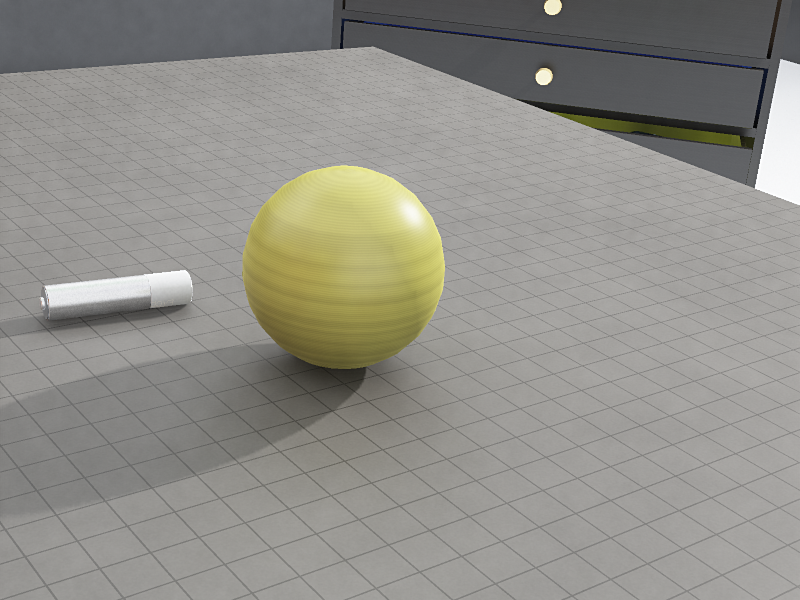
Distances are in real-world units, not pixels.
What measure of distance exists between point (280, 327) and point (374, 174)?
0.161ft

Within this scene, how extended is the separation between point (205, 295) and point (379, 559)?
0.149 metres

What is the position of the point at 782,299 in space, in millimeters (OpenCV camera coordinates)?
(132, 0, 433)

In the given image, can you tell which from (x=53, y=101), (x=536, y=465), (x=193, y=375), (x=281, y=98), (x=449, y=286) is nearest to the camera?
(x=536, y=465)

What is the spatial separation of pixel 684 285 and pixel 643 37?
1.616 metres

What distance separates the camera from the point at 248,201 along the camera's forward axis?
0.484 meters

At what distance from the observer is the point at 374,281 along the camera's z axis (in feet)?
1.068

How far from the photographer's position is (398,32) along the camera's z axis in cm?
205.1

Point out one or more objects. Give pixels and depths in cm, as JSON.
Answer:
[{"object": "battery", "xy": [115, 295], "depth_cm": 37.4}]

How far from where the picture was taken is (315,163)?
0.536 meters

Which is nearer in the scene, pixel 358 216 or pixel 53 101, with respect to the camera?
pixel 358 216

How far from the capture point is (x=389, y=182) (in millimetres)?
342

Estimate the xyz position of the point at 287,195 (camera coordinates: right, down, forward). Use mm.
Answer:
(-30, -28, 337)

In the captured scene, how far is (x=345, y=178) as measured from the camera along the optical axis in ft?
1.103

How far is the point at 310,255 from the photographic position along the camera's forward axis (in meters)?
0.325

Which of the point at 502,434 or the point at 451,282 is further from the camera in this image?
the point at 451,282

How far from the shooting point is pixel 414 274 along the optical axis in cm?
33.2

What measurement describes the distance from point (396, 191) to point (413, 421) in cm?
6.2
